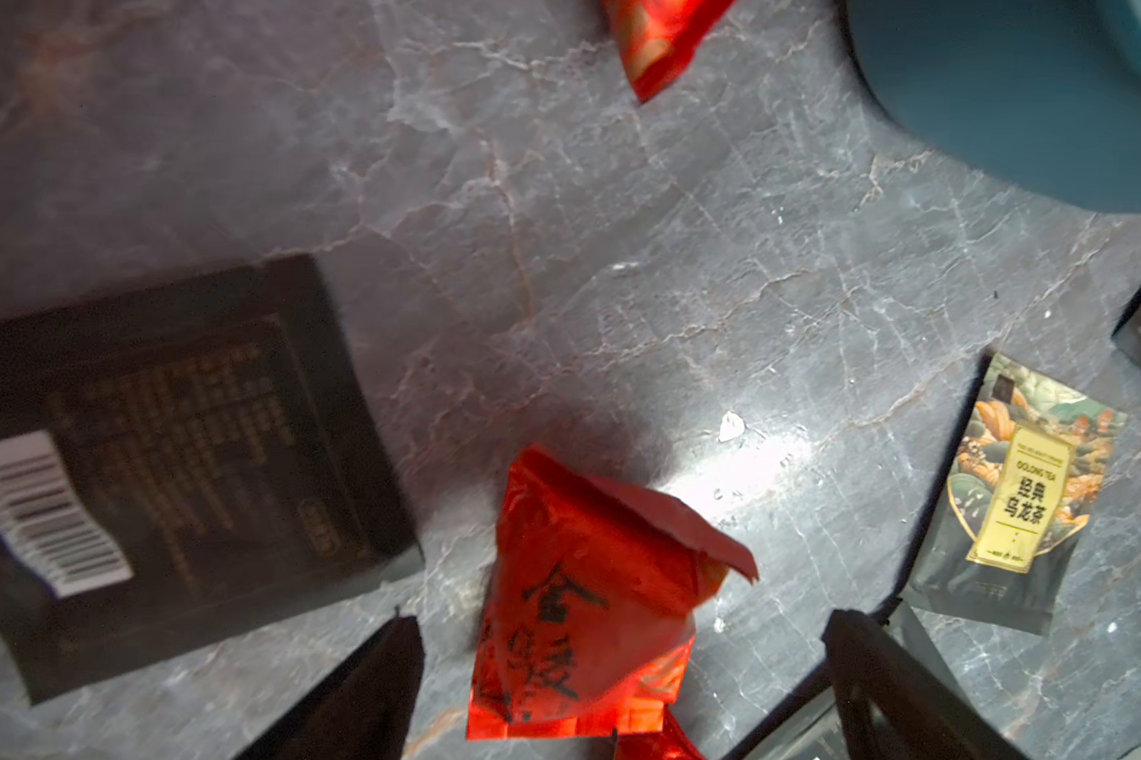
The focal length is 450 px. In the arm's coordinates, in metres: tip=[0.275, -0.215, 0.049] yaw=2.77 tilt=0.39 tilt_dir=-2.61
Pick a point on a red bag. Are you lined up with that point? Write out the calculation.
Red bag: at (650, 757)
Spot straight below the gripper: (626, 636)
Gap right in the picture ≈ 0.012 m
Gap up in the picture ≈ -0.055 m
Picture right, in the arm's axes = (cos(yaw), sin(yaw)) = (cos(2.77), sin(2.77)) = (-0.932, 0.363)
Picture up, in the arm's axes = (-sin(yaw), cos(yaw)) = (-0.363, -0.932)
Move = gap right × picture right + gap up × picture up = 0.012 × (-0.932, 0.363) + (-0.055) × (-0.363, -0.932) = (0.009, 0.056) m
New position = tip + move = (0.275, -0.215) + (0.009, 0.056) = (0.284, -0.159) m
Distance to move = √(0.009² + 0.056²) = 0.057 m
Lined up (within 0.02 m)? 0.057 ≥ 0.02, so no
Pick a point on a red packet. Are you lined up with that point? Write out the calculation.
Red packet: at (610, 558)
Spot straight below the gripper: (626, 636)
Gap right in the picture ≈ -0.005 m
Gap up in the picture ≈ 0.022 m
Picture right, in the arm's axes = (cos(yaw), sin(yaw)) = (cos(2.77), sin(2.77)) = (-0.932, 0.363)
Picture up, in the arm's axes = (-sin(yaw), cos(yaw)) = (-0.363, -0.932)
Move = gap right × picture right + gap up × picture up = -0.005 × (-0.932, 0.363) + 0.022 × (-0.363, -0.932) = (-0.003, -0.022) m
New position = tip + move = (0.275, -0.215) + (-0.003, -0.022) = (0.272, -0.237) m
Distance to move = √((-0.003)² + (-0.022)²) = 0.022 m
Lined up (within 0.02 m)? 0.022 ≥ 0.02, so no
